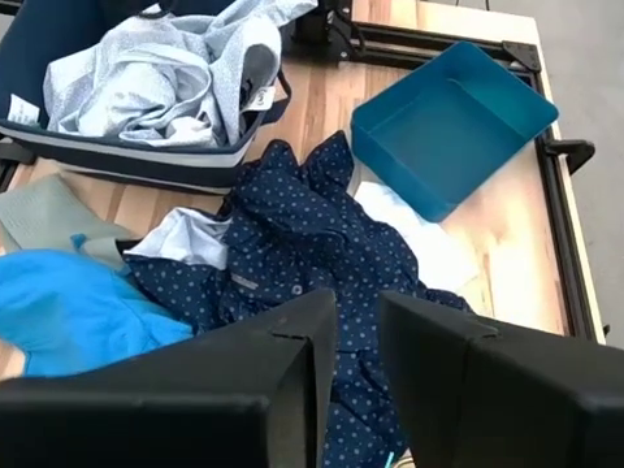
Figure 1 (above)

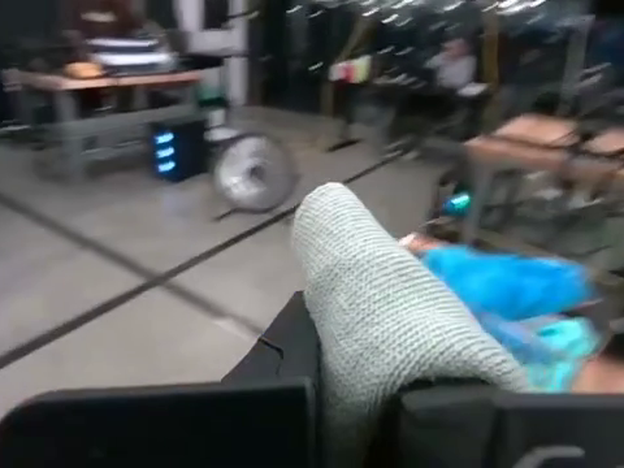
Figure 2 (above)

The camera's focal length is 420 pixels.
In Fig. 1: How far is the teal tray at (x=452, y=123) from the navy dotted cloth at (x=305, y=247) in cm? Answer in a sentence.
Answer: That's roughly 34.2 cm.
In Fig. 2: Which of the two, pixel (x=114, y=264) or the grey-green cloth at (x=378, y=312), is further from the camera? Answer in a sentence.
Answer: Pixel (x=114, y=264) is more distant.
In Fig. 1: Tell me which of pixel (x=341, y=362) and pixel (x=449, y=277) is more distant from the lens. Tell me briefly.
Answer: Pixel (x=449, y=277), I'd say.
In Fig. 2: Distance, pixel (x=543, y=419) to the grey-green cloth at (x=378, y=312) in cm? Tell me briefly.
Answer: Roughly 3.7 cm in a straight line.
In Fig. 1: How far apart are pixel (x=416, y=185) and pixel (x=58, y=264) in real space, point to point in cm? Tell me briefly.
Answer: Straight line: 41.1 cm.
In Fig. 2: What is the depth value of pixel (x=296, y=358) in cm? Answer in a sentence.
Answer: It's about 6.9 cm away.
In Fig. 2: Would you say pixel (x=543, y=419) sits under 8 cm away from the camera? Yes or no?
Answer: yes
